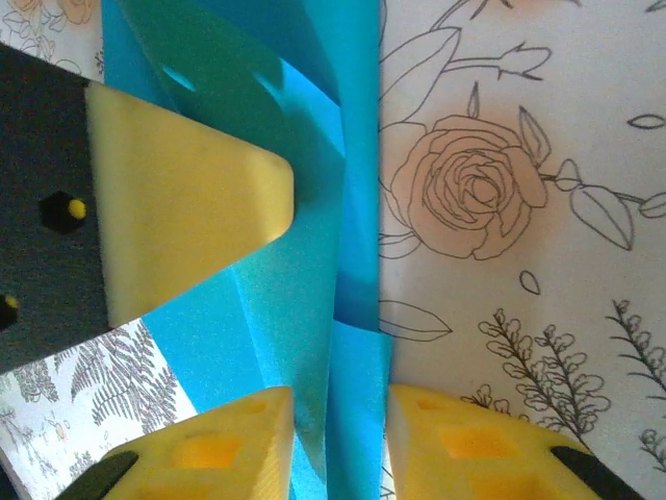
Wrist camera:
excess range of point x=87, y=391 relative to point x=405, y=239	4 inches.
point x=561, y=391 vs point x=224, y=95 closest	Point x=561, y=391.
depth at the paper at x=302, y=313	4 inches.
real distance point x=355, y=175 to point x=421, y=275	1 inch.
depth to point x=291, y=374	4 inches.
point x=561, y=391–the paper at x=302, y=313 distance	2 inches.
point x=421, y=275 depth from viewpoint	3 inches.
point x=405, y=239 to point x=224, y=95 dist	2 inches.
